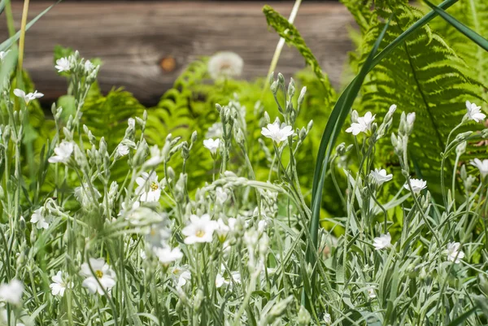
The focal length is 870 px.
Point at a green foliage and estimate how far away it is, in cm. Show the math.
Pixel: (299, 45)
Edge pixels: (267, 6), (334, 97)
Size in pixels = √((334 − 267)² + (97 − 6)²) = 113 px
Real size ≈ 9.7 cm
Depth = focal length × real size / size in pixels = 870 × 9.7 / 113 = 74.7 cm
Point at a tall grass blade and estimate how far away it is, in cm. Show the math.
Pixel: (331, 139)
Edge pixels: (302, 300), (392, 15)
Size in pixels = √((392 − 302)² + (300 − 15)²) = 299 px
Real size ≈ 17.6 cm
Depth = focal length × real size / size in pixels = 870 × 17.6 / 299 = 51.2 cm
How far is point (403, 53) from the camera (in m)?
0.735
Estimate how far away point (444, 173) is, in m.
0.751
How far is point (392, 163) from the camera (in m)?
0.789
